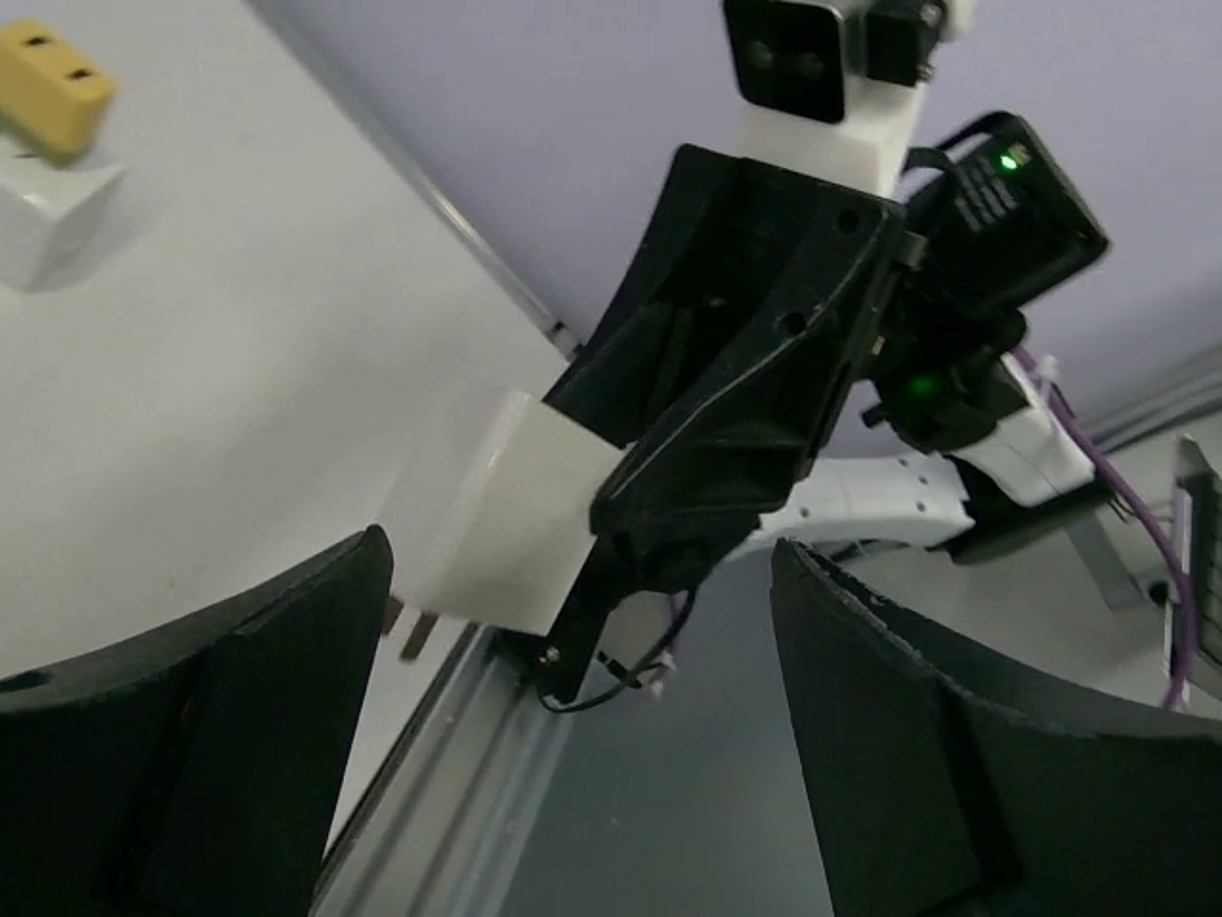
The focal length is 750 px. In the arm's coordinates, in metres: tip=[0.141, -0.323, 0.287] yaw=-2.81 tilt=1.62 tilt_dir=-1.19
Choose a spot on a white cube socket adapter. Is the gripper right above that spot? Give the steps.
White cube socket adapter: pixel (485, 516)
Spot straight below the gripper: (118, 847)
Error right in the image ≈ -0.009 m (measured parallel to the ground, though from here the point appears right of the landing spot)
Error up in the image ≈ 0.018 m
Image right, in the arm's axes = (cos(yaw), sin(yaw)) = (cos(-2.81), sin(-2.81)) = (-0.946, -0.326)
Image up, in the arm's axes = (-sin(yaw), cos(yaw)) = (0.326, -0.946)
Move = error right · image right + error up · image up = -0.009 · (-0.946, -0.326) + 0.018 · (0.326, -0.946) = (0.014, -0.014) m
New position = tip + move = (0.141, -0.323) + (0.014, -0.014) = (0.155, -0.337) m
Length of the move = √(0.014² + (-0.014)²) = 0.01980 m
Lined up (within 0.02 m)? 0.01980 < 0.02, so yes
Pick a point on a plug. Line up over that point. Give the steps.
Plug: pixel (58, 94)
Spot straight below the gripper: (118, 847)
Error right in the image ≈ -0.169 m
Error up in the image ≈ 0.242 m
Image right, in the arm's axes = (cos(yaw), sin(yaw)) = (cos(-2.81), sin(-2.81)) = (-0.946, -0.326)
Image up, in the arm's axes = (-sin(yaw), cos(yaw)) = (0.326, -0.946)
Move = error right · image right + error up · image up = -0.169 · (-0.946, -0.326) + 0.242 · (0.326, -0.946) = (0.239, -0.174) m
New position = tip + move = (0.141, -0.323) + (0.239, -0.174) = (0.380, -0.497) m
Length of the move = √(0.239² + (-0.174)²) = 0.296 m
Already lined up (within 0.02 m)? 0.296 ≥ 0.02, so no
